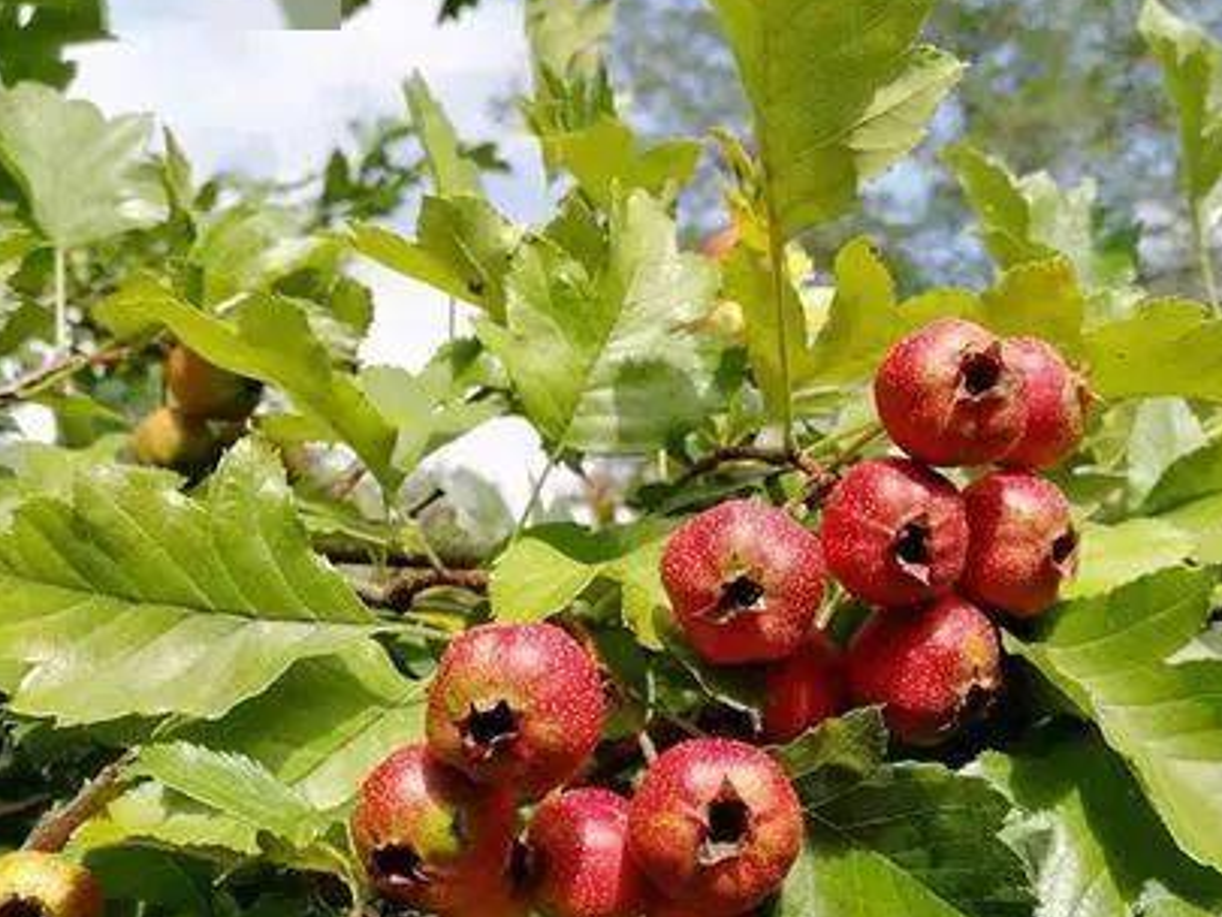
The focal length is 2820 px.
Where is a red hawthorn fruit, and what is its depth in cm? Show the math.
Location: (514, 707)
Opposite edges: (429, 707), (604, 707)
Apparent size = 604 − 429 = 175 px
Real size ≈ 2.2 cm
Distance = focal length × real size ÷ apparent size = 2820 × 2.2 ÷ 175 = 35.5 cm
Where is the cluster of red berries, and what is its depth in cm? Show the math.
Location: (580, 831)
Opposite edges: (387, 758), (779, 879)
Apparent size = √((779 − 387)² + (879 − 758)²) = 410 px
Real size ≈ 5.1 cm
Distance = focal length × real size ÷ apparent size = 2820 × 5.1 ÷ 410 = 35.1 cm
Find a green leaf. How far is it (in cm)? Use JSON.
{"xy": [158, 595], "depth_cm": 38.2}
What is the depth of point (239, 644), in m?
0.379
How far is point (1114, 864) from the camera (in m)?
0.370
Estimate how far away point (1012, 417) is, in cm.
37.4
